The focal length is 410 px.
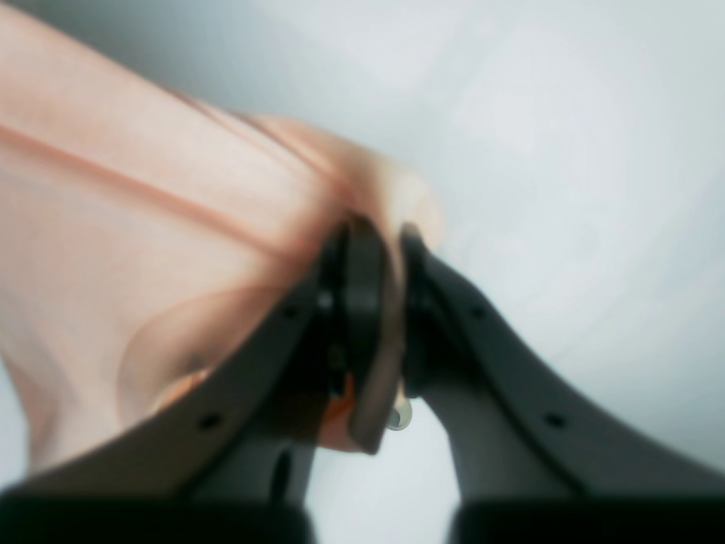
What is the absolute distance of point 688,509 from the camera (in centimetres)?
3.6

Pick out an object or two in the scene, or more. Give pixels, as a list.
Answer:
- T-shirt [91,227]

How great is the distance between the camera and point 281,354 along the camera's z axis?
0.074 meters

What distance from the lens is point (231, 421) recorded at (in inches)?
2.32

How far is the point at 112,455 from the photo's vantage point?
0.174ft

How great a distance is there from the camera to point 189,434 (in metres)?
0.056

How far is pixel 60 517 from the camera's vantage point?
0.039 meters
